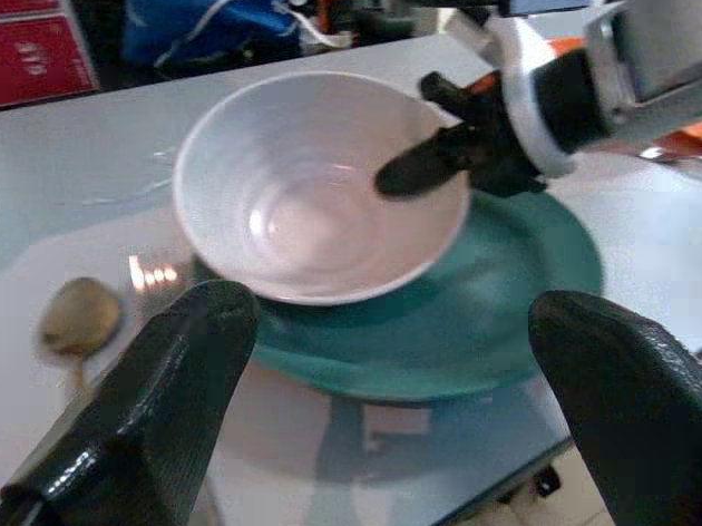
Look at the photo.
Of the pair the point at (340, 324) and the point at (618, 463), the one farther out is the point at (340, 324).
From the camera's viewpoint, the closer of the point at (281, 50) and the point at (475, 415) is the point at (475, 415).
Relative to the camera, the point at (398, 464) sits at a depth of 19.1 centimeters.
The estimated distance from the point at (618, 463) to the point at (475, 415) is 14.1 centimeters.
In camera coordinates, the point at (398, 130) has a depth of 27.9 centimeters.
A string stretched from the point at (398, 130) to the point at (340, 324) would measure 12.4 centimeters.
